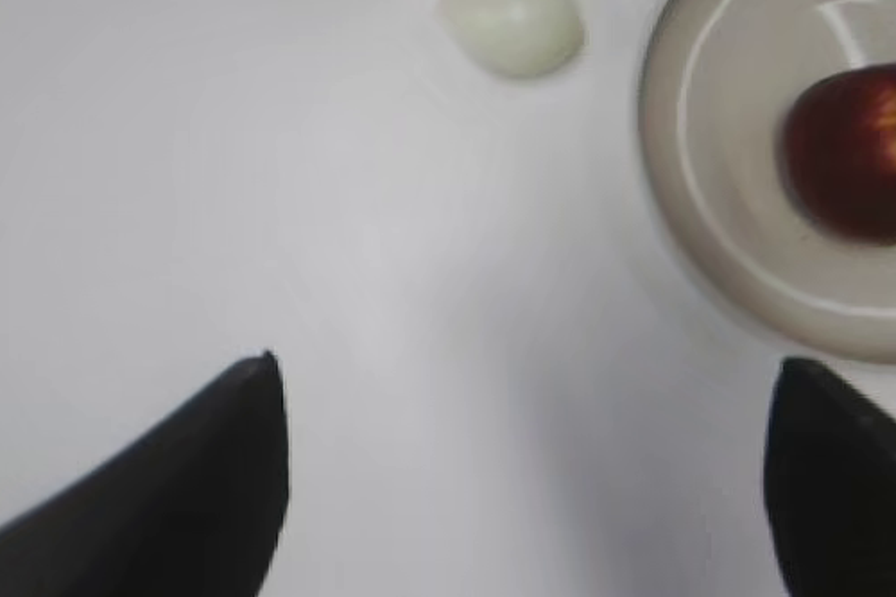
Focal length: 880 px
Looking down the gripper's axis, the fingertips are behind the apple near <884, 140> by 22 cm.
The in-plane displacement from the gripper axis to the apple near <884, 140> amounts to 14 cm to the right and 3 cm down.
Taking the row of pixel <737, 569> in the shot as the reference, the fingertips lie above it.
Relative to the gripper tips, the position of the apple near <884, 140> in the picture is higher.
